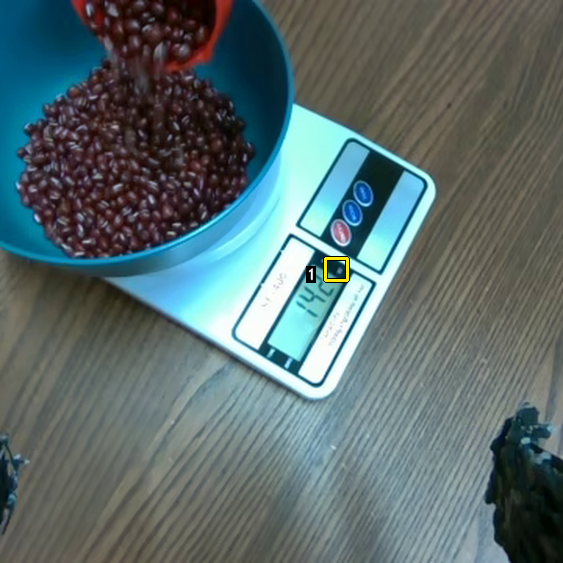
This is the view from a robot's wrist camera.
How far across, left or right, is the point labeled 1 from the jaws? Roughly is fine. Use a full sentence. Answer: Compared with the fingertips, the point labeled 1 sits off to the side by 2 in to the right.
